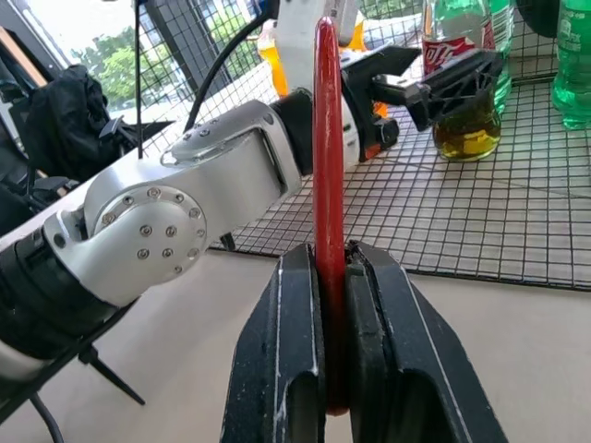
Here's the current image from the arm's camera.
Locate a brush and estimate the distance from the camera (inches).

no brush in this image

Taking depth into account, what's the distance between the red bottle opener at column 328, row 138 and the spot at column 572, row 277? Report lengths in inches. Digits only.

7.8

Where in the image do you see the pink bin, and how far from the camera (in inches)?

no pink bin visible

